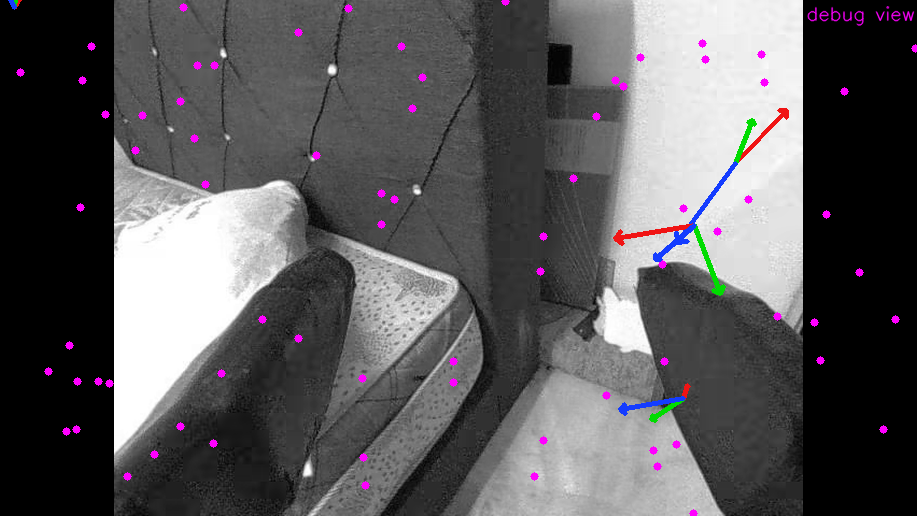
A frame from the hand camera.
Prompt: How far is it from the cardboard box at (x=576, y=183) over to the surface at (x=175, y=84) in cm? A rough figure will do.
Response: roughly 87 cm

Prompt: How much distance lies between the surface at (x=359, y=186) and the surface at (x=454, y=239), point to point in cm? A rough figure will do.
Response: roughly 20 cm

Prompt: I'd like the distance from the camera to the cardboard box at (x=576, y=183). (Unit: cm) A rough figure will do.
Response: roughly 93 cm

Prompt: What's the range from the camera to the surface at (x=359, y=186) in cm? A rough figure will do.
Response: roughly 74 cm

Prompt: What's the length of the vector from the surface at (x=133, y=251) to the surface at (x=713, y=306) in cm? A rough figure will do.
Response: roughly 70 cm

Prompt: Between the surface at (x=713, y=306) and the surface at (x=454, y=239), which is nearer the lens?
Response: the surface at (x=713, y=306)

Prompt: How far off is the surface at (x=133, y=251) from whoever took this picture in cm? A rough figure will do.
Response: roughly 59 cm

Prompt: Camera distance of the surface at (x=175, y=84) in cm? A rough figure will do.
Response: roughly 92 cm

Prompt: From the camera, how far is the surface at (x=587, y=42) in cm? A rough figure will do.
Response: roughly 83 cm

